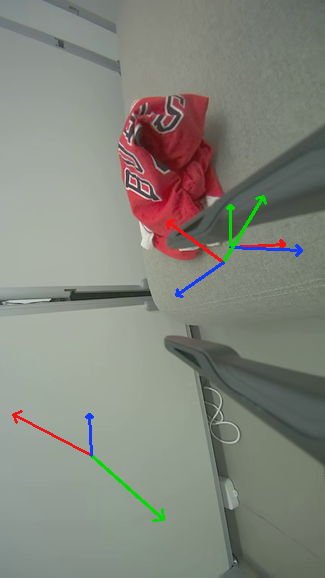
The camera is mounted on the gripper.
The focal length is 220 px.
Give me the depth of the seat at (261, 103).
226 mm
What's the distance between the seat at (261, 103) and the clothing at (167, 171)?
122 mm
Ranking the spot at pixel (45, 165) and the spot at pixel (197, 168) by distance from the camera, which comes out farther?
the spot at pixel (45, 165)
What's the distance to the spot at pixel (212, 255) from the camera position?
313 mm
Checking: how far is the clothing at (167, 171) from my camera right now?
245 mm
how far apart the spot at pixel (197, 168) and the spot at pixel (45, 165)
683 mm
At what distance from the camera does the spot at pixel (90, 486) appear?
568 mm
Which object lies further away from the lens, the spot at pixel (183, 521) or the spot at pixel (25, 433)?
the spot at pixel (183, 521)
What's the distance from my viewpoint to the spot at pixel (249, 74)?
234 mm
